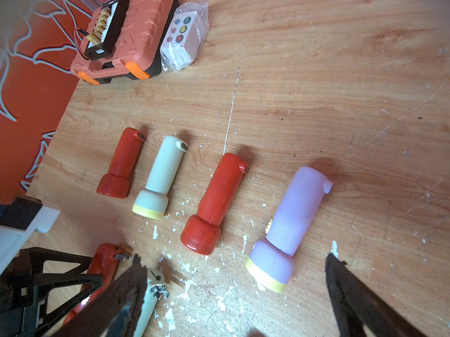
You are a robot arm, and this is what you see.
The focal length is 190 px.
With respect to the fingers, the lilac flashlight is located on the right.
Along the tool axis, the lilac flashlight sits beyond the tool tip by 8.9cm.
